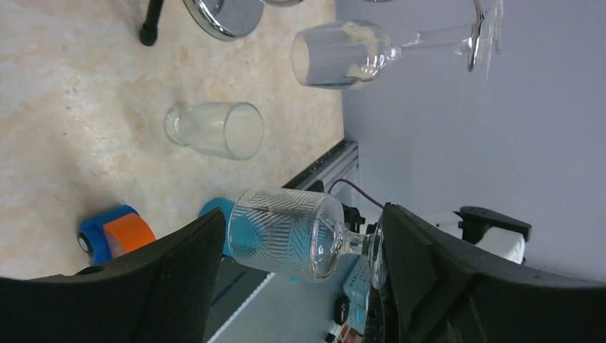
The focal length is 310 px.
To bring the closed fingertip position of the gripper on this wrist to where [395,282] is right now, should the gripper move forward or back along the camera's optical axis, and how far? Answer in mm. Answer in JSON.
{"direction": "back", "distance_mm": 22}

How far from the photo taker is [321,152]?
2.430 feet

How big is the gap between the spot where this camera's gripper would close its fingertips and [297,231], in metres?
0.07

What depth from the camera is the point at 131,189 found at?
369mm

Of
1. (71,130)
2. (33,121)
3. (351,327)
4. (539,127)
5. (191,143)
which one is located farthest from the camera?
(351,327)

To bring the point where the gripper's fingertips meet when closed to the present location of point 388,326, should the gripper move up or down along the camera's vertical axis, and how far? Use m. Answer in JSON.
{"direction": "down", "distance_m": 0.106}

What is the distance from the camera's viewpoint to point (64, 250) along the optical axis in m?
0.32

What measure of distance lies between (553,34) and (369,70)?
0.51 m

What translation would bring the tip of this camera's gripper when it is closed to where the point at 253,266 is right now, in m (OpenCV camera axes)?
(-0.043, 0.054, 0.091)

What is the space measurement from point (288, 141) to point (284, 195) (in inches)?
15.68

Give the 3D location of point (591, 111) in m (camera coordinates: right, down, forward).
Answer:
(0.551, -0.118, 0.594)

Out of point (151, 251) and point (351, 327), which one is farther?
point (351, 327)

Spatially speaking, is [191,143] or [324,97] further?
[324,97]

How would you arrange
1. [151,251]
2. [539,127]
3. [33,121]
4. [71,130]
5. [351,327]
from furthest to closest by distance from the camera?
[351,327], [539,127], [71,130], [33,121], [151,251]

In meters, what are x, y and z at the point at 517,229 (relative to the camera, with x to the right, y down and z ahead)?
(0.356, 0.099, 0.521)

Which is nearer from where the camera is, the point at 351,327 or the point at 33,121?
the point at 33,121

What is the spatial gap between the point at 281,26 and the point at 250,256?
1.497ft

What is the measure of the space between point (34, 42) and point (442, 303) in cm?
37.4

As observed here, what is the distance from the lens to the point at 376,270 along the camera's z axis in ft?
0.75

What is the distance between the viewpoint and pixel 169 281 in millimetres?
84

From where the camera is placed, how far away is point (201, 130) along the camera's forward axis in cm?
34.6

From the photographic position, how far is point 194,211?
0.45 m

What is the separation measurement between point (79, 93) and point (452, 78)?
0.69 meters

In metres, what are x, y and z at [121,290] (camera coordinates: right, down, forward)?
(-0.038, 0.024, 0.062)

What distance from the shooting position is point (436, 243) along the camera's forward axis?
95mm

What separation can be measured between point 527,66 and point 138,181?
728 mm

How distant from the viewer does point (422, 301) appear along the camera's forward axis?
0.322ft
